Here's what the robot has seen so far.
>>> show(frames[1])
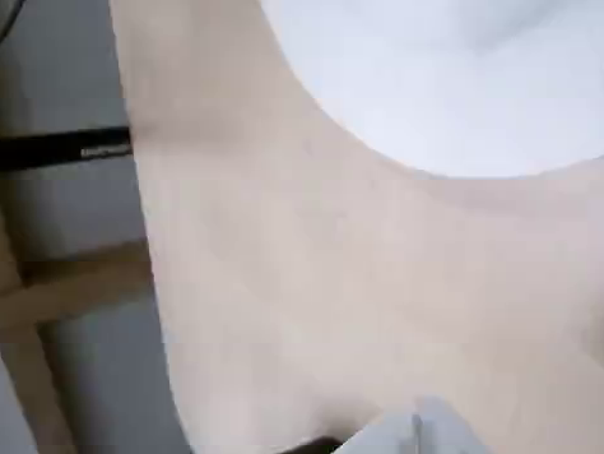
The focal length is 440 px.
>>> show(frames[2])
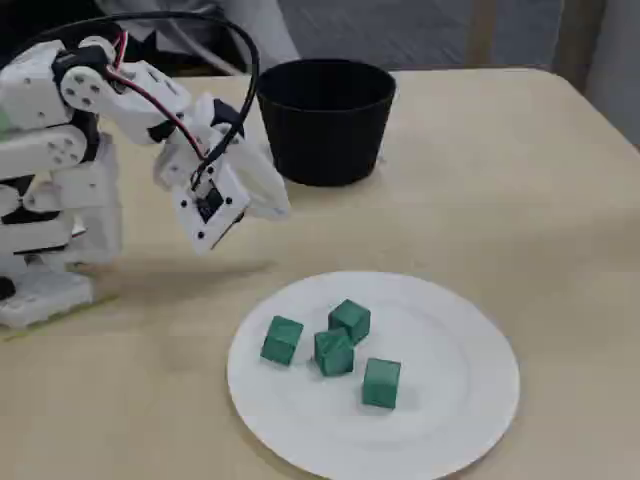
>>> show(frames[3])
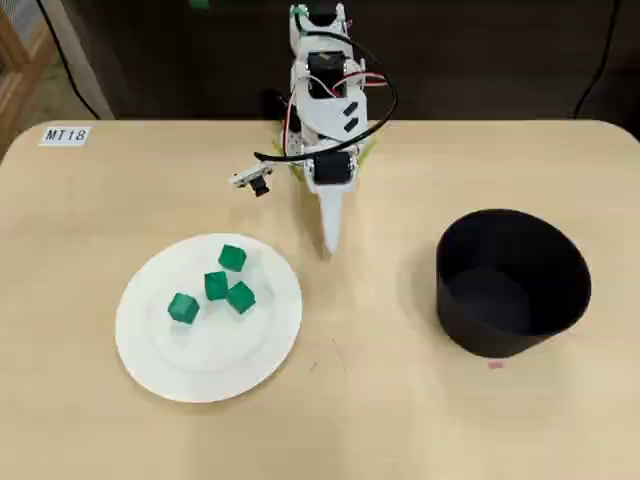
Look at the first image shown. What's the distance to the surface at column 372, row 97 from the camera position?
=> 5.0 inches
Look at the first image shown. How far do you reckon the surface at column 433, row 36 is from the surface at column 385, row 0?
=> 0.7 inches
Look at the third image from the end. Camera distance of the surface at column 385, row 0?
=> 4.7 inches
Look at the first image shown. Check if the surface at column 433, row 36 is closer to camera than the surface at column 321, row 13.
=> Yes
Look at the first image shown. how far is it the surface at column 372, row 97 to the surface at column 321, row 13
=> 1.3 inches
